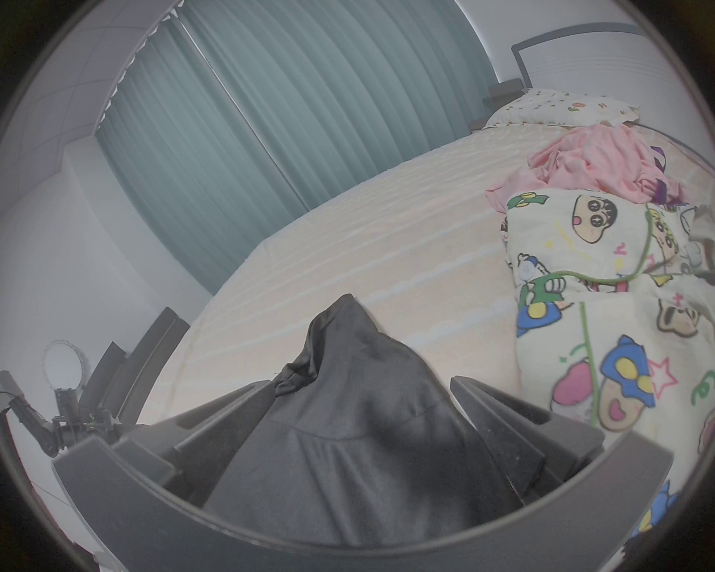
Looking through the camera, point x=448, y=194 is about 343 mm away.
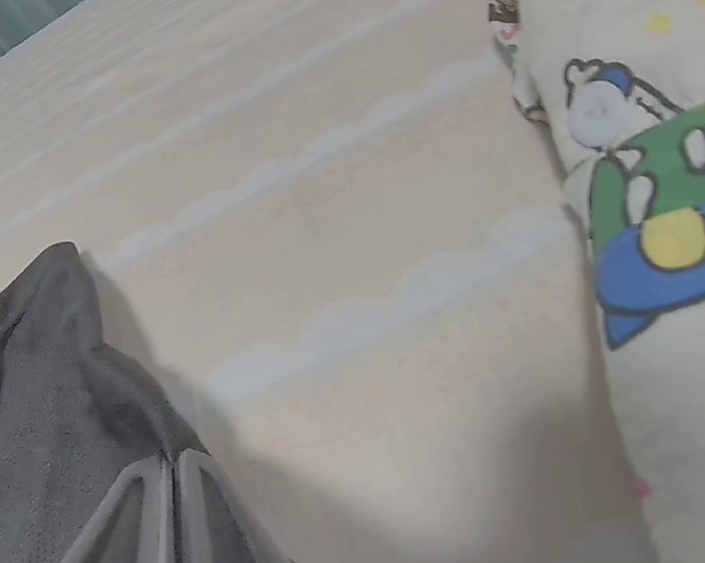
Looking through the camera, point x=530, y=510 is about 90 mm away.
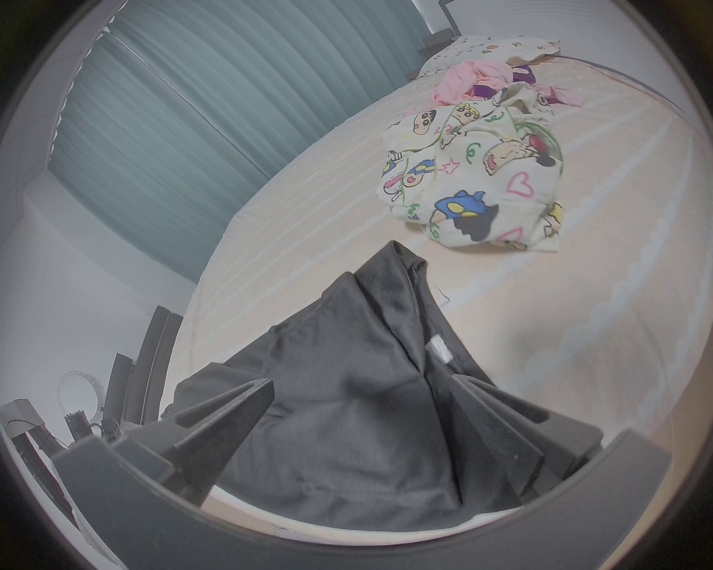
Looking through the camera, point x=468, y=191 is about 134 mm away.
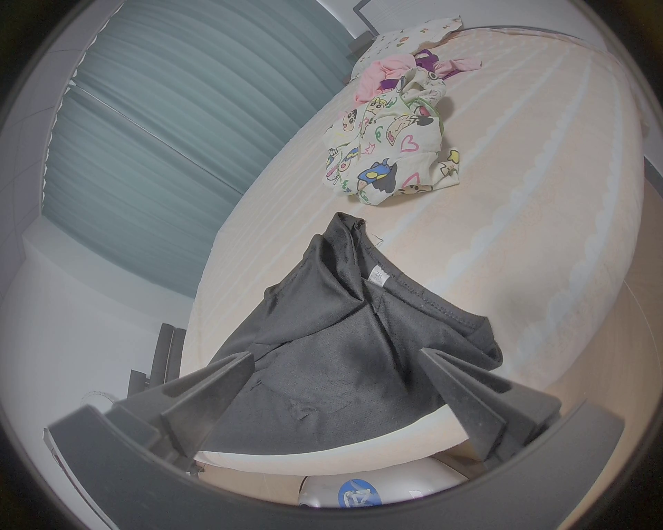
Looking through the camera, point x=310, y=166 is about 446 mm away.
